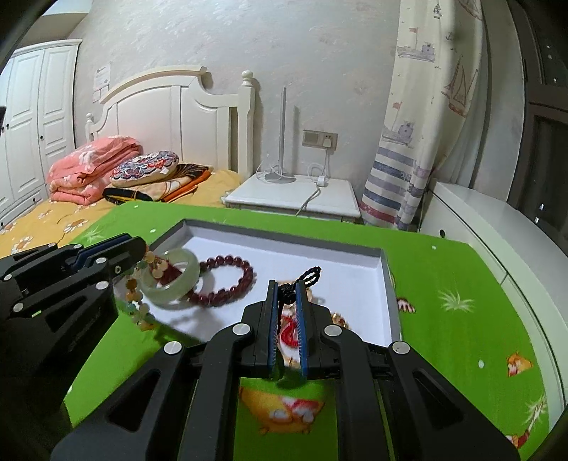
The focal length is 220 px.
**Question:** I'd like to know which is nearer the camera: the green cloth located at 444,319 or the spot at 335,174.
**Answer:** The green cloth located at 444,319

**Question:** Check: the spot at 411,305 nearer than 6 inches to camera? Yes or no?
**Answer:** No

**Question:** From where this photo was taken, how far away is the spot at 181,155 in inches?
**Answer:** Approx. 45.7 inches

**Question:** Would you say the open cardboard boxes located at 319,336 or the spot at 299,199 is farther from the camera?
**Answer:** Not visible

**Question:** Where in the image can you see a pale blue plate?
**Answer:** Not visible

